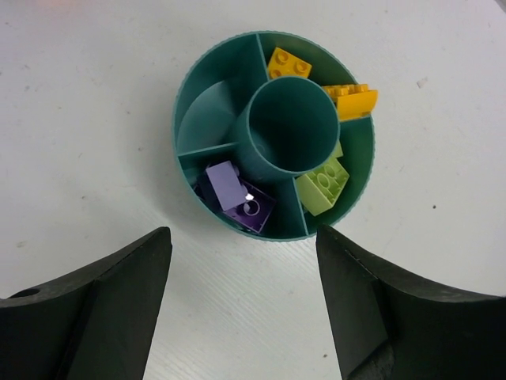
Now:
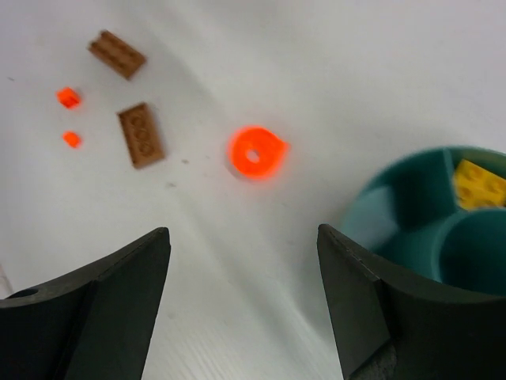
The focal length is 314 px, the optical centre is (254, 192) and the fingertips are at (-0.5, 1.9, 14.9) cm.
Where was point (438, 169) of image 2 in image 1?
[254, 54]
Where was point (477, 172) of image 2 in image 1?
[285, 56]
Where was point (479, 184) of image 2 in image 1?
[287, 67]
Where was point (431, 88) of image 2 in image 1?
out of view
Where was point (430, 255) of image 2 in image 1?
[246, 124]
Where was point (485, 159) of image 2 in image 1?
[291, 45]
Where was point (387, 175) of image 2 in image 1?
[210, 62]
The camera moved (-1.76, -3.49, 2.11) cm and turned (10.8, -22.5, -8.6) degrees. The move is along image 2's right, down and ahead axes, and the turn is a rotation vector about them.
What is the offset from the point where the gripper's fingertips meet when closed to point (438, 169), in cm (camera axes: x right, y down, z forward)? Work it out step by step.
In image 1: (254, 54)
Lens distortion: small
Corrected for the turn = (254, 54) rotated by (-10.8, 22.5, 8.6) degrees = (397, 122)
Shift in y = 122 − 169 = -47 px
Pixels from centre = 122 − 192 = -70 px
Depth = (focal length × move down − pixels from centre × move ahead) ÷ shift = (314 × (-3.49) − (-70) × 2.11) ÷ (-47) = (-1095.86 − (-147.7)) ÷ (-47) = -948.16 ÷ (-47) = 20.2 cm
Right of the camera = (x − centre x) × depth ÷ focal length = (438 − 254) × 20.2 ÷ 314 = 11.8 cm
Down from the camera = (y − centre y) × depth ÷ focal length = (169 − 192) × 20.2 ÷ 314 = -1.5 cm
From the fingertips = (right, down, depth) − fingertips = (11.8, -1.5, 20.2) − (-0.5, 1.9, 14.9) = (12.3, -3.4, 5.3) cm
If I closed now, would that point be between the fingertips? no
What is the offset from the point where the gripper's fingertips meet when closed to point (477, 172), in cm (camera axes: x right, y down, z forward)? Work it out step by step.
In image 1: (285, 56)
Lens distortion: small
Corrected for the turn = (285, 56) rotated by (-10.8, 22.5, 8.6) degrees = (433, 125)
Shift in y = 125 − 172 = -47 px
Pixels from centre = 125 − 192 = -67 px
Depth = (focal length × move down − pixels from centre × move ahead) ÷ shift = (314 × (-3.49) − (-67) × 2.11) ÷ (-47) = (-1095.86 − (-141.37)) ÷ (-47) = -954.49 ÷ (-47) = 20.3 cm
Right of the camera ≈ 14.6 cm
Down from the camera ≈ -1.3 cm
From the fingertips = (right, down, depth) − fingertips = (14.6, -1.3, 20.3) − (-0.5, 1.9, 14.9) = (15.1, -3.2, 5.4) cm
If I closed now, would that point be between the fingertips? no
